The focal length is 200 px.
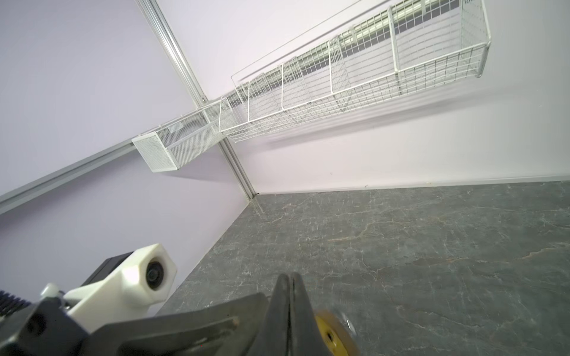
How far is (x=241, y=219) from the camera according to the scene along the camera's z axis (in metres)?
0.748

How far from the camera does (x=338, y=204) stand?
0.597 m

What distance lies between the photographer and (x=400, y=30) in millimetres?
403

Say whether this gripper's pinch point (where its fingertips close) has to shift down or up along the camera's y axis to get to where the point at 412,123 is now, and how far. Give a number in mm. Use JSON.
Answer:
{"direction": "up", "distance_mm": 161}

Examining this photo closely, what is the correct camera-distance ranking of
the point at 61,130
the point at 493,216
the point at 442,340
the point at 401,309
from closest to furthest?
the point at 442,340
the point at 401,309
the point at 493,216
the point at 61,130

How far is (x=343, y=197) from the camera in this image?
2.017ft

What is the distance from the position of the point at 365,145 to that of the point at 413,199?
0.594 feet

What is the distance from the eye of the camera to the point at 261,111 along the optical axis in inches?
25.95

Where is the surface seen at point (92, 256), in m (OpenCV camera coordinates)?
(-0.471, 0.193, 0.481)

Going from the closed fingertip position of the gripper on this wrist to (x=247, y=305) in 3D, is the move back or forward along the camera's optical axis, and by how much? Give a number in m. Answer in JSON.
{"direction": "back", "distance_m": 0.021}

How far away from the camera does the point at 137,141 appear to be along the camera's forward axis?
1.783ft

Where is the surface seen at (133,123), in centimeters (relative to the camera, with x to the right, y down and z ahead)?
(-45.3, -13.2, 58.4)

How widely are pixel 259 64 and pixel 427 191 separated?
552 mm

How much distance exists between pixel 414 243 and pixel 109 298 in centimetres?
46.3

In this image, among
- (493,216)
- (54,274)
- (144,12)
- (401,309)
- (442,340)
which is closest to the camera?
(442,340)

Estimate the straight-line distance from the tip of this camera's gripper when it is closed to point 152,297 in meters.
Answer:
0.107

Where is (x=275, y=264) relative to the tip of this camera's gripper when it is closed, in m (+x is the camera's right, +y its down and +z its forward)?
(-0.030, 0.169, 0.410)

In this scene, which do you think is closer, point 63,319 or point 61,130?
point 63,319

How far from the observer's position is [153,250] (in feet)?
0.489

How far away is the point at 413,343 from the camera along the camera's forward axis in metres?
0.283

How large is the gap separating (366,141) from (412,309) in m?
0.382

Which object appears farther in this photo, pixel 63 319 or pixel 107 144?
pixel 107 144

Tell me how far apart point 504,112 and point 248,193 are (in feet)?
2.658

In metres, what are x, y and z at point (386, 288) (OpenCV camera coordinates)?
(0.174, 0.196, 0.355)

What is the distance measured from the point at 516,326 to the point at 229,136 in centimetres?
63.8

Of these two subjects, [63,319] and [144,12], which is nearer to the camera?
[63,319]

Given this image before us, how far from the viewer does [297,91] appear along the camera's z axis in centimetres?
57.2
